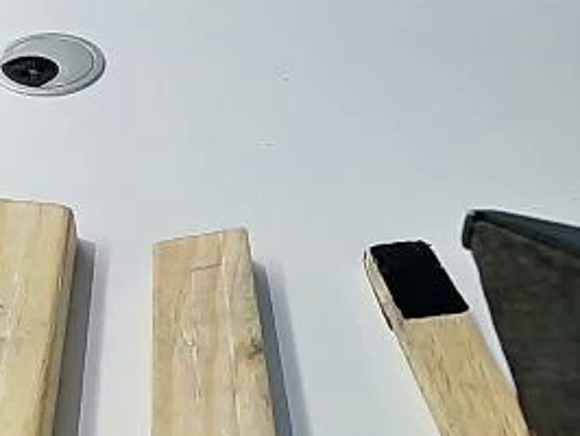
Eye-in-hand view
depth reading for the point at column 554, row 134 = 34.9cm
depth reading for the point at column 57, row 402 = 20.8cm
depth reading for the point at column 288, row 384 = 22.6cm
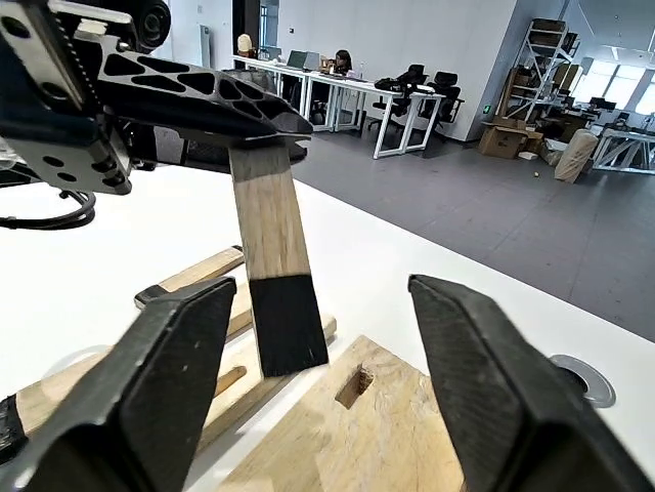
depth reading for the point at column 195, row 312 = 7.6cm
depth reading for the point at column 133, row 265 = 35.1cm
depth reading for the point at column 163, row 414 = 6.1cm
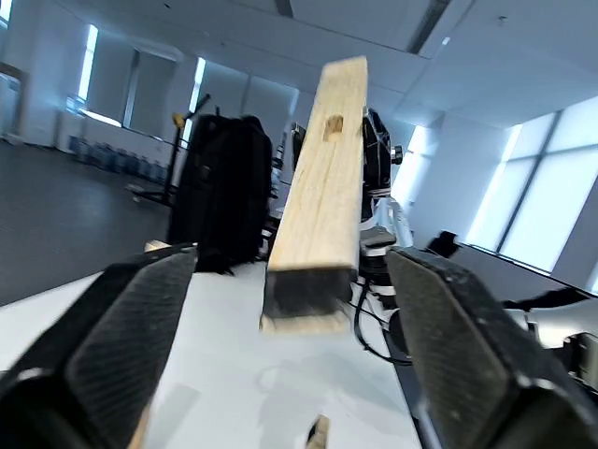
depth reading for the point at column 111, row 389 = 5.6cm
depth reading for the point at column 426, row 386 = 7.0cm
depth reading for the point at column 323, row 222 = 15.5cm
